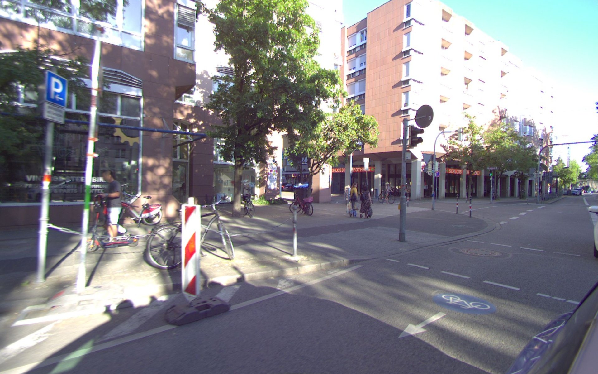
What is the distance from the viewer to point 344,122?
14.8 meters

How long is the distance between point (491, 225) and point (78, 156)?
583 inches

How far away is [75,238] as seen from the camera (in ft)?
26.2

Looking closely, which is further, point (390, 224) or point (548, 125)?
point (548, 125)

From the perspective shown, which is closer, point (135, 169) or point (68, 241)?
point (68, 241)

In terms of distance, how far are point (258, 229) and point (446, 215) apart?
10154 millimetres

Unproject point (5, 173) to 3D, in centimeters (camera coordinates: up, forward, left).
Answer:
(62, 1983, 1856)

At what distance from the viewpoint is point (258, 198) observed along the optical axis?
2204cm

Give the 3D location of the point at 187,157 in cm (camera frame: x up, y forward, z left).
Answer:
(155, 1938, 675)

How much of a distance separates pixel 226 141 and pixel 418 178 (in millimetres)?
25018

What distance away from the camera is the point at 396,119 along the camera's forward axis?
3280cm

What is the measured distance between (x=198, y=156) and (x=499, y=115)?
40121 mm

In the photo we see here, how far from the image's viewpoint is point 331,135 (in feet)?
56.3

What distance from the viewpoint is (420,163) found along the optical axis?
3257cm

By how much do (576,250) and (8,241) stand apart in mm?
13735

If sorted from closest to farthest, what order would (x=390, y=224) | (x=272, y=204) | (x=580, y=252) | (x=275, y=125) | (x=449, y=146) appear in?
(x=580, y=252), (x=390, y=224), (x=275, y=125), (x=272, y=204), (x=449, y=146)

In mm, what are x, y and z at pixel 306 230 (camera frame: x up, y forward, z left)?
(-1490, 10274, -368)

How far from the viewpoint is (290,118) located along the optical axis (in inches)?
472

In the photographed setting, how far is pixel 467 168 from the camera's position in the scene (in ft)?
125

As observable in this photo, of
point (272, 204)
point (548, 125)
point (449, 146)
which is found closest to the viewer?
point (272, 204)

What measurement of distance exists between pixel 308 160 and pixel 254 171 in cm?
757

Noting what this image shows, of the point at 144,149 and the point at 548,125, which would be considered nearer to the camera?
the point at 144,149

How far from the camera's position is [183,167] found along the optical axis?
66.8 feet
